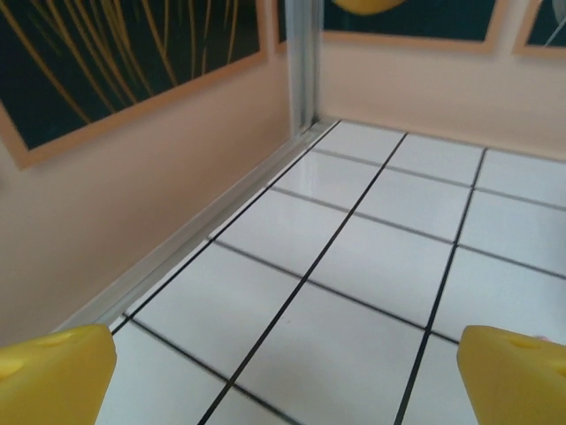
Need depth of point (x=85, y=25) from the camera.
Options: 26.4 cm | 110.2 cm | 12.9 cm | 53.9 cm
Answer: 26.4 cm
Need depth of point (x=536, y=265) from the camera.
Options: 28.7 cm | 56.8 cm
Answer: 28.7 cm
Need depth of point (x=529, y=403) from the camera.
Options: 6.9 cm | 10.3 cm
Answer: 6.9 cm
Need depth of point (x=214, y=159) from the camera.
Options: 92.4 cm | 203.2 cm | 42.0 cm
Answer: 42.0 cm
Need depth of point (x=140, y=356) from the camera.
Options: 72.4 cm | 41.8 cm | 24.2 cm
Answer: 24.2 cm
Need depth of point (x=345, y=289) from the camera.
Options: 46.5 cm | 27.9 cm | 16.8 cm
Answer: 27.9 cm
